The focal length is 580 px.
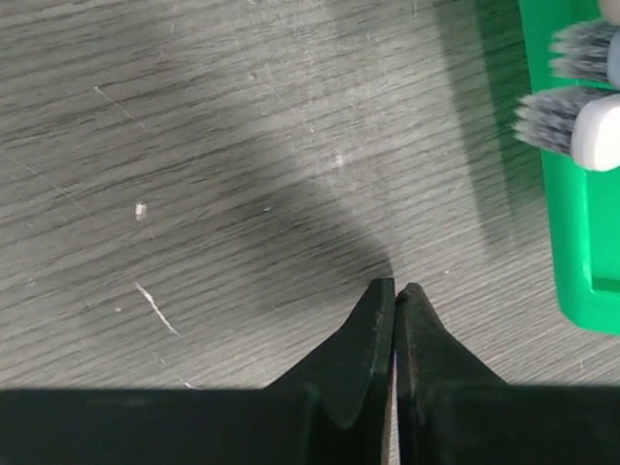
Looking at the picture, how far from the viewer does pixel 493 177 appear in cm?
14.9

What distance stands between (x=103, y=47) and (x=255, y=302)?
0.066 m

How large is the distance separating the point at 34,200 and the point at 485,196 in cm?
10.4

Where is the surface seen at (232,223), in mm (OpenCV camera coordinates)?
(-17, -2, 133)

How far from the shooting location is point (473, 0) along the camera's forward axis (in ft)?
0.408

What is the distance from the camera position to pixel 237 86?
0.120 meters

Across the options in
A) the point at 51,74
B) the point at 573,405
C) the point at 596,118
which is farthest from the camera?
the point at 51,74

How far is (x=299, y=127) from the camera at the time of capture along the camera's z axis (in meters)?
0.127

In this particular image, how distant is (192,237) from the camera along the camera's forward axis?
5.21 inches

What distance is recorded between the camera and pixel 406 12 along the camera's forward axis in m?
0.122

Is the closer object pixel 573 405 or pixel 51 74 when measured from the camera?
pixel 573 405

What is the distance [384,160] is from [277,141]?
1.04 inches

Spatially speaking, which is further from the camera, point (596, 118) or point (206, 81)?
point (206, 81)

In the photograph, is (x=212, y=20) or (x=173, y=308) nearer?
(x=212, y=20)

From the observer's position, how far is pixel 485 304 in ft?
0.557

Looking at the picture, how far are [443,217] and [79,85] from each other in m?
0.088

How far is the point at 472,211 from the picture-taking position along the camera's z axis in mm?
152

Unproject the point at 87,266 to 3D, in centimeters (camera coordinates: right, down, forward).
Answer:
(-4.5, 0.7, 12.9)

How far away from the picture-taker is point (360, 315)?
0.377 feet

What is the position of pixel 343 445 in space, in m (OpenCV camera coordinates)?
(0.003, 0.017, 0.047)

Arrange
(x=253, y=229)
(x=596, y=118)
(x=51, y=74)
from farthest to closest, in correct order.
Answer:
1. (x=253, y=229)
2. (x=51, y=74)
3. (x=596, y=118)

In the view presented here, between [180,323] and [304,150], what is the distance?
50mm
